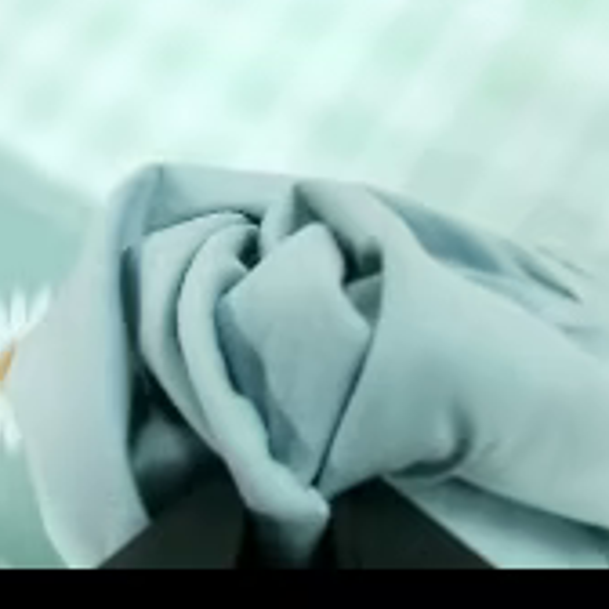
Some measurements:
The camera's distance to the spot at column 183, row 34 comes out to 58.4 cm.
In this image, the depth of the spot at column 110, row 96 is roughly 58.2 cm.
The Euclidean distance from the spot at column 92, row 96 to the spot at column 183, row 34 measures 7.7 cm.
The vector from the spot at column 324, row 99 to the spot at column 545, row 63 has a length of 14.3 cm.
The estimated distance from the spot at column 382, row 52 to the spot at column 110, row 96 is 19.1 cm.
The spot at column 92, row 96 has a depth from the camera of 58.6 cm.
